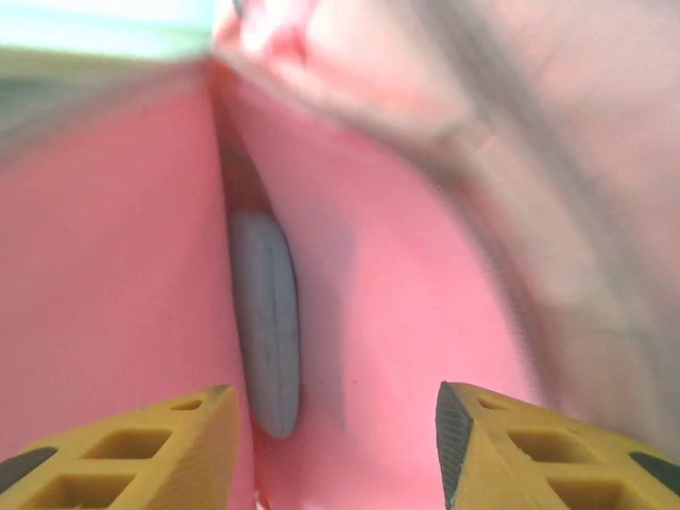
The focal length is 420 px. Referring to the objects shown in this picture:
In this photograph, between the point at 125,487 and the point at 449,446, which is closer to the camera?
the point at 125,487

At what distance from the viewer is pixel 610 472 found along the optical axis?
5.9 centimetres

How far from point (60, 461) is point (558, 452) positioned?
0.262 ft

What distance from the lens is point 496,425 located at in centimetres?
7.1

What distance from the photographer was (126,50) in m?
0.501

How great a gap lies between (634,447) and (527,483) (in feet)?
0.075

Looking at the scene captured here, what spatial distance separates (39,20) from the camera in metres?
0.422

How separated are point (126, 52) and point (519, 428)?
594mm

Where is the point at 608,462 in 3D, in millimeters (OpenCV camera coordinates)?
(39, 31, 61)

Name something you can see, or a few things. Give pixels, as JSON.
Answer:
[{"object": "slate-blue pencil case", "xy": [266, 319]}]

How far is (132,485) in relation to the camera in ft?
0.184

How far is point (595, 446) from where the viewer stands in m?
0.065

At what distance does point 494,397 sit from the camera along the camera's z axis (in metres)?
0.083

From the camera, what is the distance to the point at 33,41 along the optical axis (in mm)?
446

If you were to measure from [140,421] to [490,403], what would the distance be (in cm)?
6.6

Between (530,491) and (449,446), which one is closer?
(530,491)

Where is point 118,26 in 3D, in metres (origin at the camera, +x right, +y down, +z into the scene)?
(-0.249, -0.254, 0.458)
